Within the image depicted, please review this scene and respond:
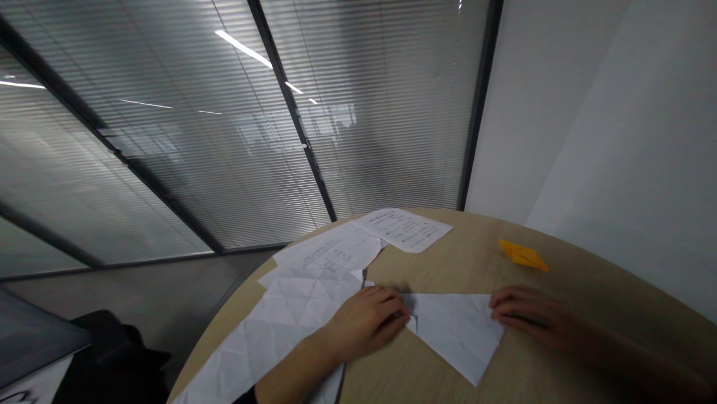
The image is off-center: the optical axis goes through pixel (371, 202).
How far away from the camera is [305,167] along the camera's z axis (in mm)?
1286

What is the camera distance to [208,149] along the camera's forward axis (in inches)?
44.35

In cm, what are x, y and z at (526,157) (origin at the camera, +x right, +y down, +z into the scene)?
(74.9, -28.9, 86.3)

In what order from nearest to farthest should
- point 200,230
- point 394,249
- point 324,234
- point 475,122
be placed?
point 394,249
point 324,234
point 475,122
point 200,230

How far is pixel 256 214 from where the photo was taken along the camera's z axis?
4.934 ft

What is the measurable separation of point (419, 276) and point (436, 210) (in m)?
0.399

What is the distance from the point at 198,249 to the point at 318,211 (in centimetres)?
124.6

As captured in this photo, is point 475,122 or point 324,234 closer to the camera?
point 324,234

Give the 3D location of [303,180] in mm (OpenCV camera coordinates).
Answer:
(-527, -230, 1398)

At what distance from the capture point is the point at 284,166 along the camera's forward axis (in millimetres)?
1255

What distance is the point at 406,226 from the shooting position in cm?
62.3

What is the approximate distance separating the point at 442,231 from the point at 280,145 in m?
1.150

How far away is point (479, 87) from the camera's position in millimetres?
1043

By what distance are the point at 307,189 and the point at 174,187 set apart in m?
0.920

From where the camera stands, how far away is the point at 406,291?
1.235 ft

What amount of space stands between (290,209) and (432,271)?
1.352 meters

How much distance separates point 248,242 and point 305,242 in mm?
1439

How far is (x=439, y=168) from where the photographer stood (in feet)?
4.732

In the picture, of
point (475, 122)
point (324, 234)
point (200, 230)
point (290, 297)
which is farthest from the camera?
point (200, 230)

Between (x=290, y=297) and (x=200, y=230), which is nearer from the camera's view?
(x=290, y=297)

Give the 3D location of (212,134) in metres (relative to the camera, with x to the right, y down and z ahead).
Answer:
(-0.954, -0.543, 1.077)

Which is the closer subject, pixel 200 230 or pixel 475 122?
pixel 475 122

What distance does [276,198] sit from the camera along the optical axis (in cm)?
143.7
